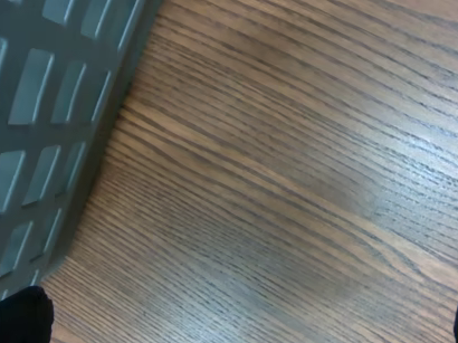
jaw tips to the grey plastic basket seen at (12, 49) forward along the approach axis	1.7 inches.
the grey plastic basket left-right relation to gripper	Left.
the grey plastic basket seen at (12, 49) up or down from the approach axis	Up.
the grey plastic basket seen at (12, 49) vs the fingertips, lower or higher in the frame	Higher.
